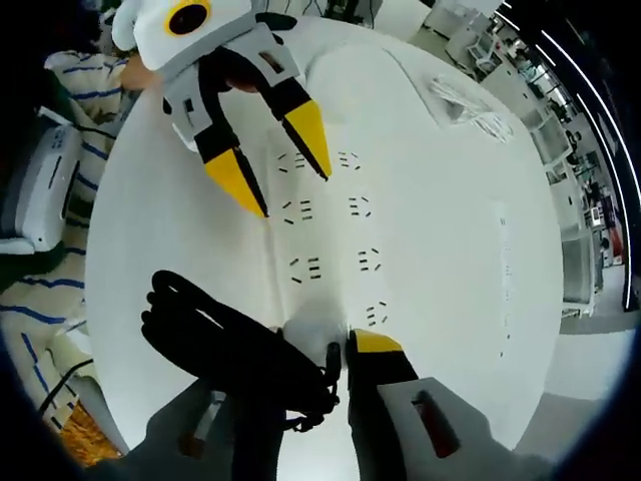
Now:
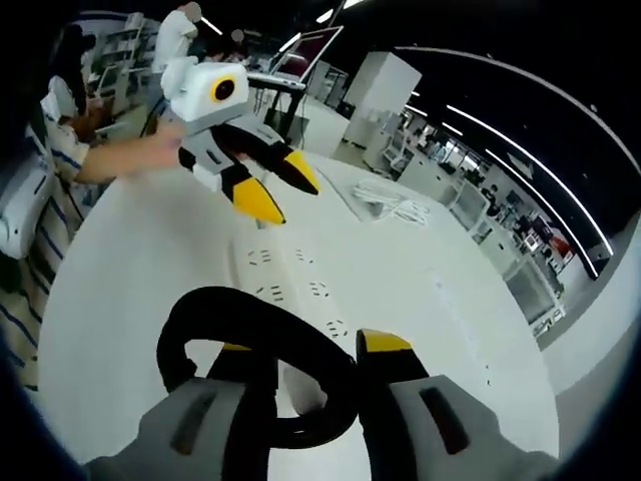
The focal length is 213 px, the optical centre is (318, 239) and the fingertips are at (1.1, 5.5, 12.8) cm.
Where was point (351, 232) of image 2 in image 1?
[419, 135]
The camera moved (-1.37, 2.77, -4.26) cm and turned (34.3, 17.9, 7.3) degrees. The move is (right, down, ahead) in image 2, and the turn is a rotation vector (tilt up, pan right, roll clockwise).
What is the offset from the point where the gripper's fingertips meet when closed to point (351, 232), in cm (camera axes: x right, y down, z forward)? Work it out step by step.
In image 1: (419, 135)
Lens distortion: too large to triangulate
Depth by eye: about 37.2 cm
Right of the camera = (x - centre x) * depth / focal length = (351 - 318) * 37.2 / 213 = 5.8 cm
Down from the camera = (y - centre y) * depth / focal length = (232 - 239) * 37.2 / 213 = -1.2 cm
Offset = (right, down, depth) - fingertips = (5.8, -1.2, 37.2) - (1.1, 5.5, 12.8) = (4.7, -6.7, 24.4) cm
Would closing now pinch that exact spot? no
